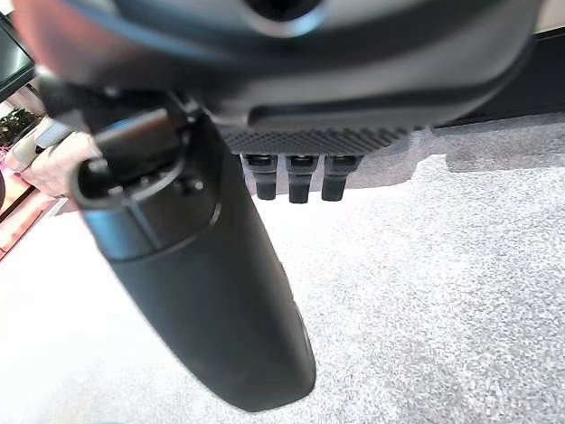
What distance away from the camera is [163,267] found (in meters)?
0.071

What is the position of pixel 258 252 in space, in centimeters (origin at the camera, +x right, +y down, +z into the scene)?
(-0.8, 1.3, 8.7)

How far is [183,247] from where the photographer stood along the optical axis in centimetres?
7.1

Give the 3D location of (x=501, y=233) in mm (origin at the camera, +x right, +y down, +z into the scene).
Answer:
(379, 38, 478)

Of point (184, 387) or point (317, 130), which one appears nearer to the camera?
point (317, 130)

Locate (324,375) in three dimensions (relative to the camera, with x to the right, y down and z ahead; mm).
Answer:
(76, 295, 484)

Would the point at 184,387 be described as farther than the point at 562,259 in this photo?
Yes

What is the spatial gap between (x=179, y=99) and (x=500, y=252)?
56.6cm

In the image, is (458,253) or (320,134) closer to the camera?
(320,134)

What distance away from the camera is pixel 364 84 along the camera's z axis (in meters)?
0.056

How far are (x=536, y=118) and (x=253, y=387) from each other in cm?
76.5

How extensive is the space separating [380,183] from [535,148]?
0.966 ft

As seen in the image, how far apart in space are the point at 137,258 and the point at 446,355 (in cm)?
49.7

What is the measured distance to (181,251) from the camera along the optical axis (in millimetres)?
71

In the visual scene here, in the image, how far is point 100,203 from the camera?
65 millimetres

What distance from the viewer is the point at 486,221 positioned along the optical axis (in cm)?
50.3

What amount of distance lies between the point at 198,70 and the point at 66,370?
122.3 cm

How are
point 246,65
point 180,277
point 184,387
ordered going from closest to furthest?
point 246,65 → point 180,277 → point 184,387

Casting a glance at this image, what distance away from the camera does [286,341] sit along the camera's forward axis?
9.6cm

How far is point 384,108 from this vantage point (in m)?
0.060

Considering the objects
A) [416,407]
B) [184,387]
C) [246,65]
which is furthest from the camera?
[184,387]

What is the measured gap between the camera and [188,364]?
0.086 m
